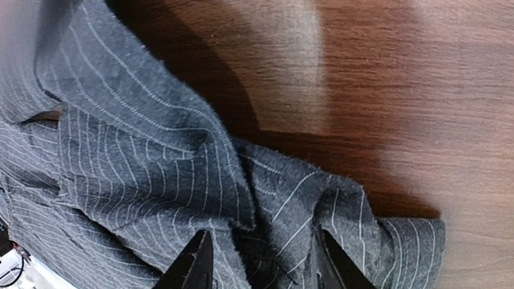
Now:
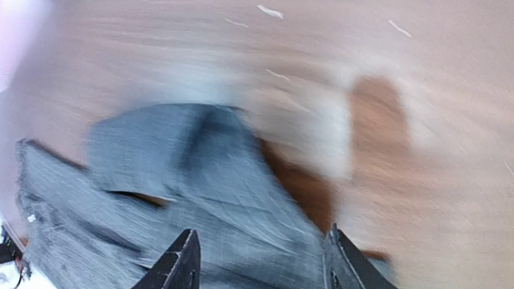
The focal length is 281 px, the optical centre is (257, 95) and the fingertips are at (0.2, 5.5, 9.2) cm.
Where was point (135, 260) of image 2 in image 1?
[61, 199]
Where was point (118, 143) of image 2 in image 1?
out of view
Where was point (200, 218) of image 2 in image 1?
[84, 123]
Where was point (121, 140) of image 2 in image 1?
out of view
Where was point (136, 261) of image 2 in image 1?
[60, 200]
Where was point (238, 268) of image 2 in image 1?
[143, 184]
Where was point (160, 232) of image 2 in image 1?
[64, 154]
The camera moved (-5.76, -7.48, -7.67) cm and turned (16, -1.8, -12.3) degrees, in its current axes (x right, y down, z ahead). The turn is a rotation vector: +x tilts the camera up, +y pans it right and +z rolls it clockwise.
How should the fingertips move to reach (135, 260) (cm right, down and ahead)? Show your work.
In image 1: (61, 199)
Lens distortion: too large to triangulate
Depth ≈ 25.1 cm
Right of the camera ≈ -13.4 cm
Down from the camera ≈ 18.1 cm
Offset = (right, down, depth) - fingertips = (-13.4, 18.1, 25.1) - (0.2, 5.5, 9.2) = (-13.6, 12.6, 15.9) cm
Between the fingers? no
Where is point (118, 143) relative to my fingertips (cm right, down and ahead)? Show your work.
In image 1: out of view, so can't triangulate
Depth ≈ 24.1 cm
Right of the camera ≈ -13.2 cm
Down from the camera ≈ 4.5 cm
Offset = (right, down, depth) - fingertips = (-13.2, 4.5, 24.1) - (0.2, 5.5, 9.2) = (-13.4, -1.0, 14.9) cm
Between the fingers? no
